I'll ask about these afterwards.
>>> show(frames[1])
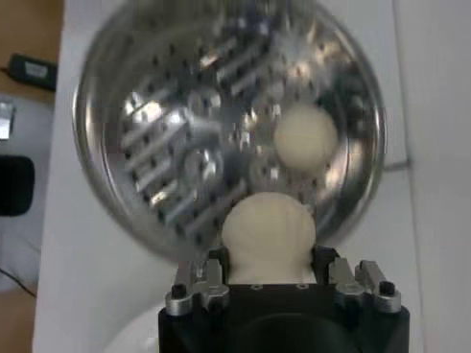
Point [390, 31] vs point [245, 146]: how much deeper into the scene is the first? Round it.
approx. 23cm
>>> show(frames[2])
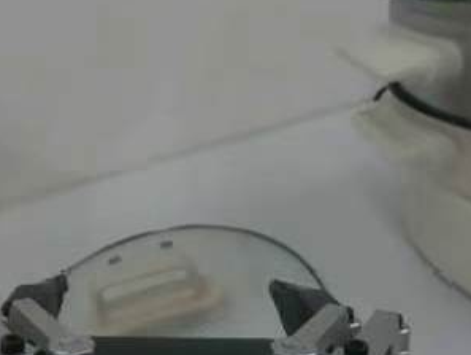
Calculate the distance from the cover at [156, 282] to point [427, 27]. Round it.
approx. 26cm
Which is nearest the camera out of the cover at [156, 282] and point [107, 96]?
the cover at [156, 282]
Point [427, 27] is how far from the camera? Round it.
approx. 34cm
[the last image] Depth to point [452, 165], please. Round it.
approx. 37cm
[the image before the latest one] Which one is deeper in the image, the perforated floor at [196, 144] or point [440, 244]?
point [440, 244]
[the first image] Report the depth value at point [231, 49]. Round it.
approx. 39cm
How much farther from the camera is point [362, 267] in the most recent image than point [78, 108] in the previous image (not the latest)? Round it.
19cm
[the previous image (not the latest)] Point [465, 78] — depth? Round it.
approx. 45cm
